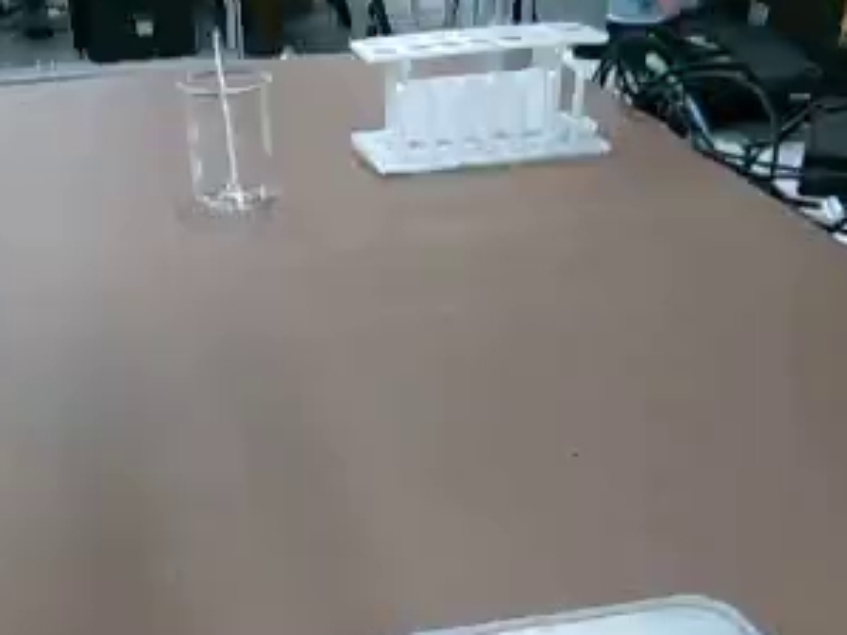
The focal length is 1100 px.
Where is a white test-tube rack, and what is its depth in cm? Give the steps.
Position in the image: (448, 120)
Endpoints: (472, 31), (483, 166)
Apparent size = sqrt((483 - 472)**2 + (166 - 31)**2) = 135 px
True size ~ 11.7 cm
Distance from the camera = focal length * true size / apparent size = 1100 * 11.7 / 135 = 95.3 cm
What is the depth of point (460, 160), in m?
0.97
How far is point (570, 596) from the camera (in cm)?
48.2
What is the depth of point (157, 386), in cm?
65.9
